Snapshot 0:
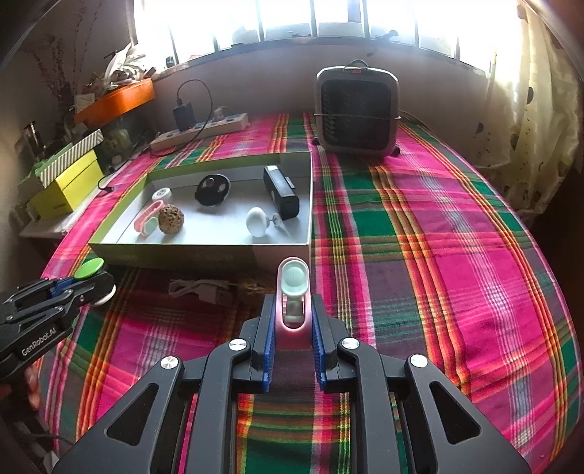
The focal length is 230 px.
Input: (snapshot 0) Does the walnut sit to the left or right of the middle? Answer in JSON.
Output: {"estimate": "left"}
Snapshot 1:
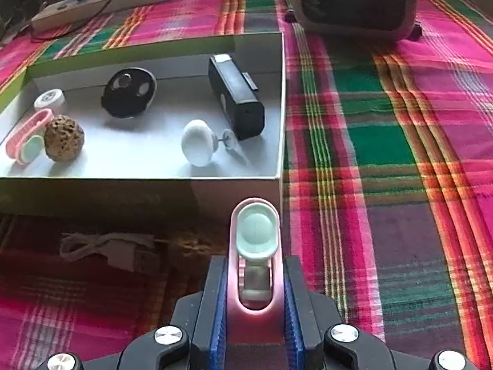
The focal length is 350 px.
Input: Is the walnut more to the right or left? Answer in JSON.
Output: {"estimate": "left"}
